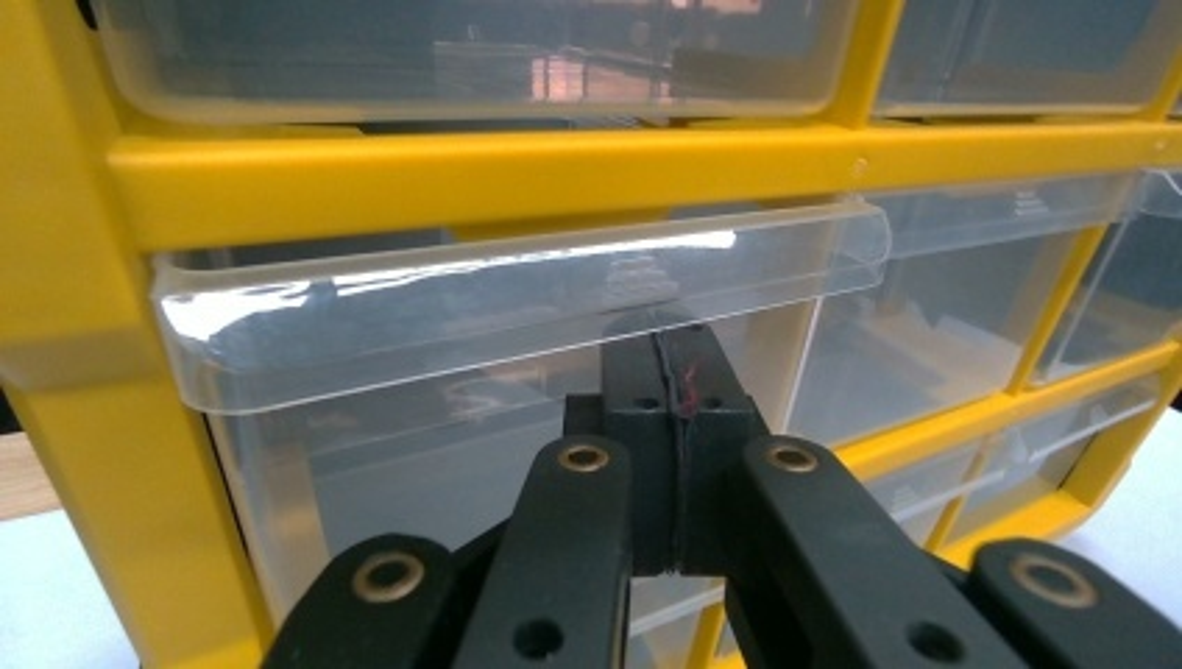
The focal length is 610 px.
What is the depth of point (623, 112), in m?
0.097
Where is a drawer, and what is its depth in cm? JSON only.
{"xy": [531, 302], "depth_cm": 7.6}
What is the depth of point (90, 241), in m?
0.064
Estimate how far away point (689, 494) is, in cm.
8.5
